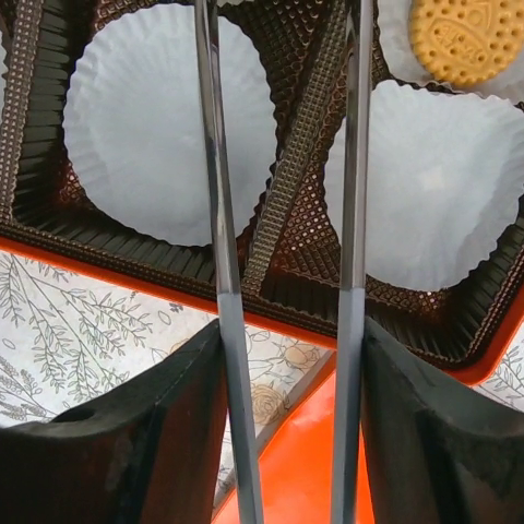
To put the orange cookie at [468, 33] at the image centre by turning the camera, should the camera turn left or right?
right

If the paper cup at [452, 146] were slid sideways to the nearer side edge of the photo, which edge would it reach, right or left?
right

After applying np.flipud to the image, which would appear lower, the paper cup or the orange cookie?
the orange cookie

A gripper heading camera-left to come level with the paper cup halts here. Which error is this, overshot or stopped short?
overshot

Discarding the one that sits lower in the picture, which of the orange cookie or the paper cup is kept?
the orange cookie

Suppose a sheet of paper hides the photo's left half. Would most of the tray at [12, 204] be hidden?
yes

